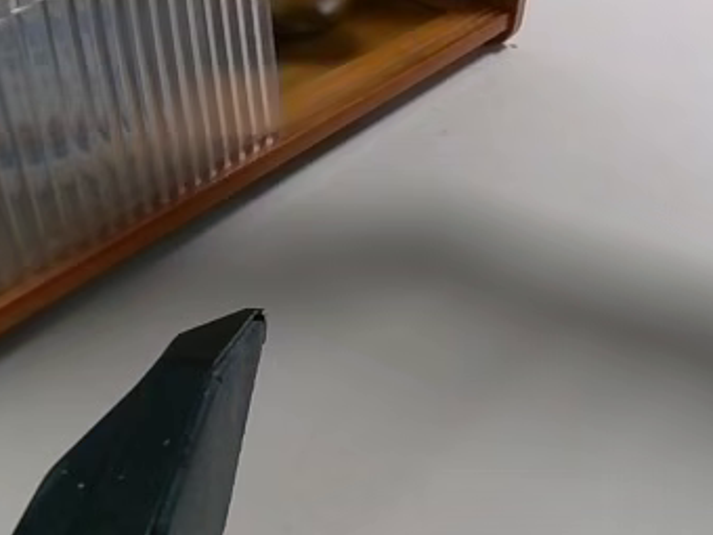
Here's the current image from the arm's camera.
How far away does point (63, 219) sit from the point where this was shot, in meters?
0.270 m.
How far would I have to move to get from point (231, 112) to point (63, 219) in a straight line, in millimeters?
76 mm.
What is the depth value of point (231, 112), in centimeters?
31.4 cm.
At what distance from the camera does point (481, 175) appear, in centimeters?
37.8 cm.
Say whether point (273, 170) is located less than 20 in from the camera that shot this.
Yes.
